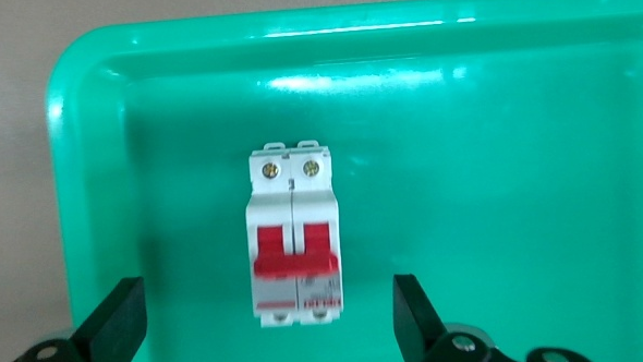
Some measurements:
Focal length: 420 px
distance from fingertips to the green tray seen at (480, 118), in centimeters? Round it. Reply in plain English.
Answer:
The Euclidean distance from the gripper fingertips to the green tray seen at (480, 118) is 14 centimeters.
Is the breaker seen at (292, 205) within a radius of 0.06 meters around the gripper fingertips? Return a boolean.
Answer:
true
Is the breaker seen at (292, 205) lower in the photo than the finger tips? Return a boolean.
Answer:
False.
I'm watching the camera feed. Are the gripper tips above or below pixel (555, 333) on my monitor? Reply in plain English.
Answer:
In the camera image, the gripper tips are above pixel (555, 333).
